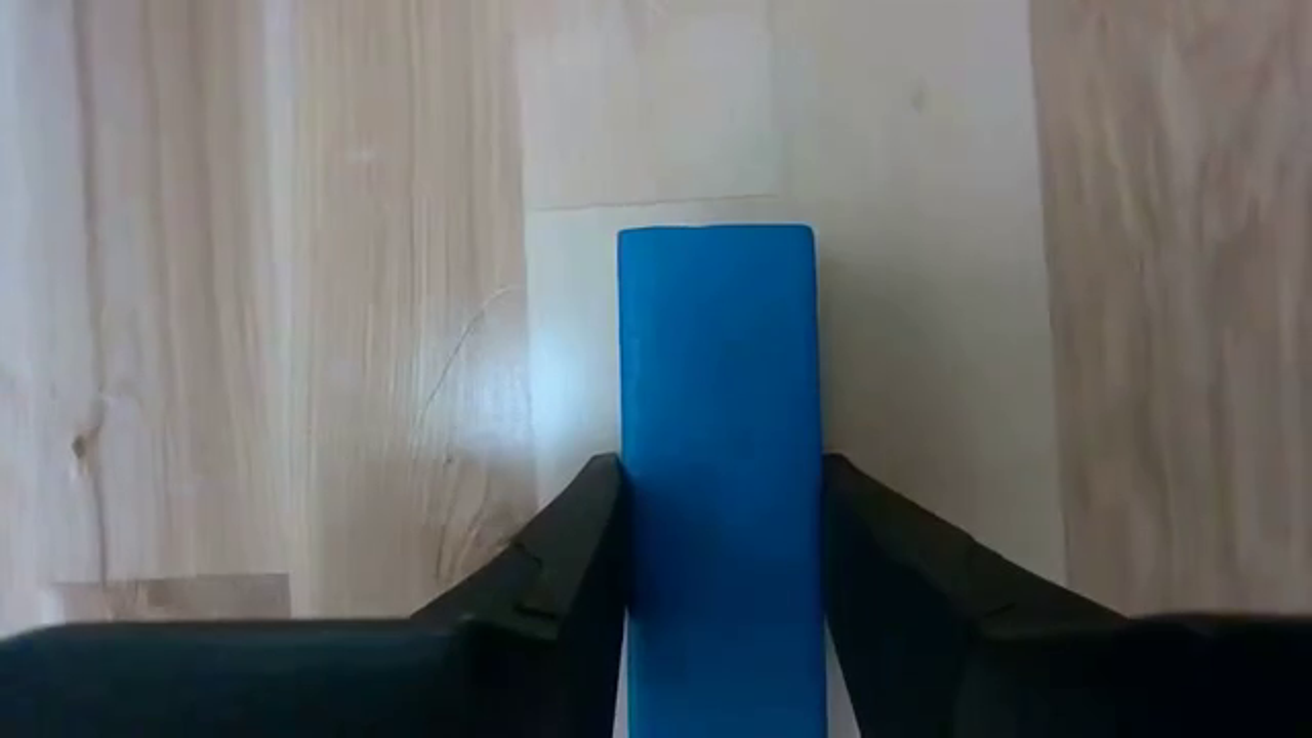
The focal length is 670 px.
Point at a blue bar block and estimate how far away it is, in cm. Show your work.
Pixel: (718, 283)
Edge pixels: (632, 484), (821, 480)
Size in the image = sqrt((821 - 632)^2 + (484 - 480)^2) = 189 px
Real size ≈ 2.5 cm
Depth = focal length * real size / size in the image = 670 * 2.5 / 189 = 8.9 cm
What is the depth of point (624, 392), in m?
0.09
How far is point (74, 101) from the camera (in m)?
0.10
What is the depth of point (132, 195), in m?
0.10
